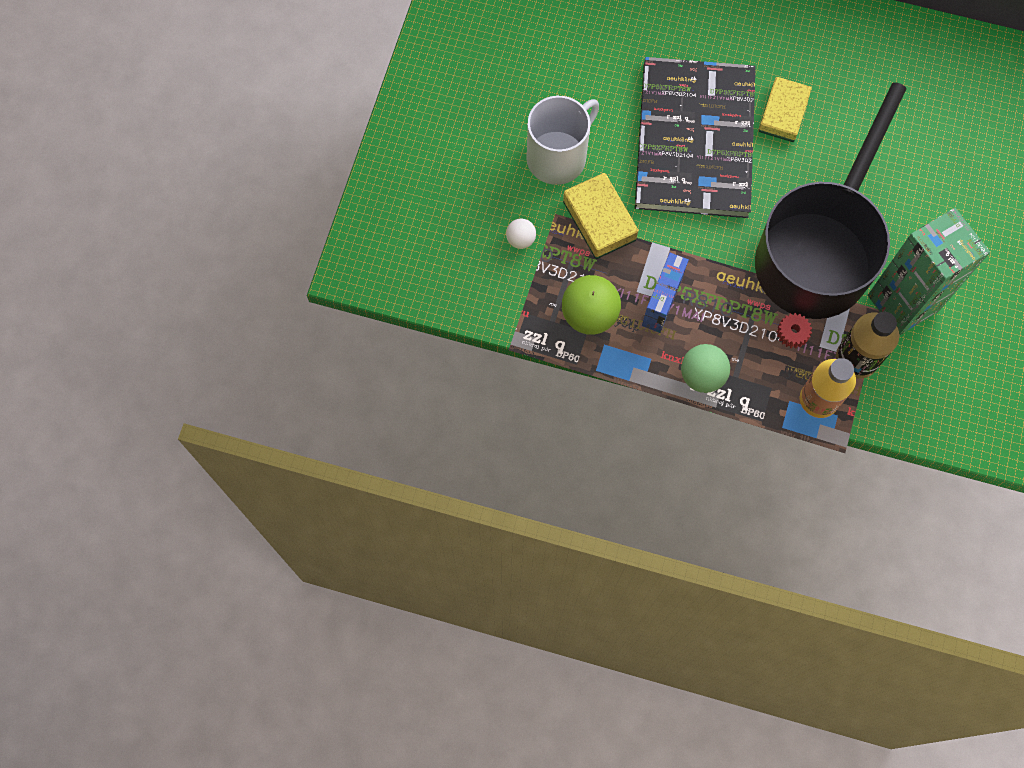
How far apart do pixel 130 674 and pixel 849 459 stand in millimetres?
1401

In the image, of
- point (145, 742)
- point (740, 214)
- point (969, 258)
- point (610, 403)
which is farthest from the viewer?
point (610, 403)

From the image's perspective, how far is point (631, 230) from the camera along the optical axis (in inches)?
72.80

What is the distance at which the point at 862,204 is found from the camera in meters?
1.815

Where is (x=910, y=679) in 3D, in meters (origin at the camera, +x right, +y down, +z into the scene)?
(0.499, 0.370, 1.633)

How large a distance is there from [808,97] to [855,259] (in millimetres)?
259

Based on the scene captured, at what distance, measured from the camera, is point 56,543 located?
96.14 inches

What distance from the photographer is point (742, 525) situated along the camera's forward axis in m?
2.460

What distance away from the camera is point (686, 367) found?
1.769 meters

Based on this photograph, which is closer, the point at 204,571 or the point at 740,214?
the point at 740,214

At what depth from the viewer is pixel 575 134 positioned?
1.917 m

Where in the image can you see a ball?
[705,368]

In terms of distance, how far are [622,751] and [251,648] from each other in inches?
27.47

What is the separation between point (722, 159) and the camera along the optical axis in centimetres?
190.2

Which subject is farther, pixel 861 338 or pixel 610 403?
pixel 610 403

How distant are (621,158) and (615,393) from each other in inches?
27.99

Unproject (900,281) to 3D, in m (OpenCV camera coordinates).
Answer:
(0.521, -0.137, 1.748)

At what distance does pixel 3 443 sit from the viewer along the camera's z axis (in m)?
2.501
